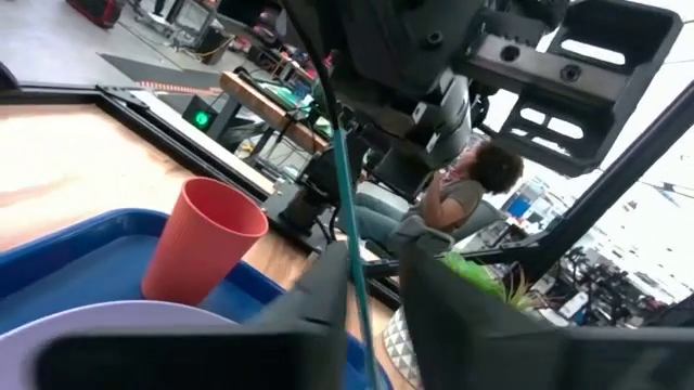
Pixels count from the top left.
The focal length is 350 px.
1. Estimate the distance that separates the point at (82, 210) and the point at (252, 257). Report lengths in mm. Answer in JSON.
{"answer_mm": 192}
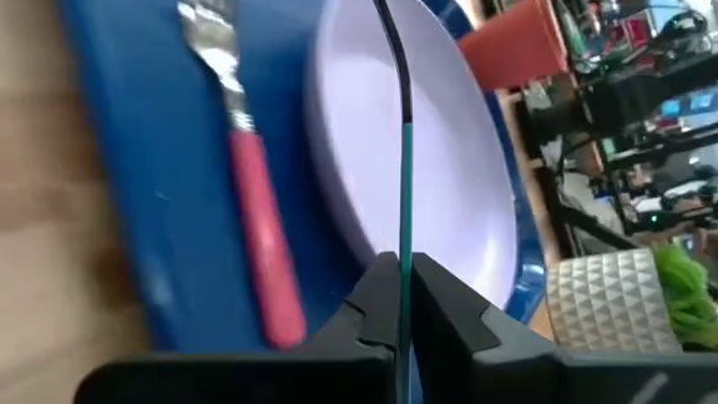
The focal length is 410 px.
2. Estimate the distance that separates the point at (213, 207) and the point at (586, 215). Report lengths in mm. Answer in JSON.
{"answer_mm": 585}
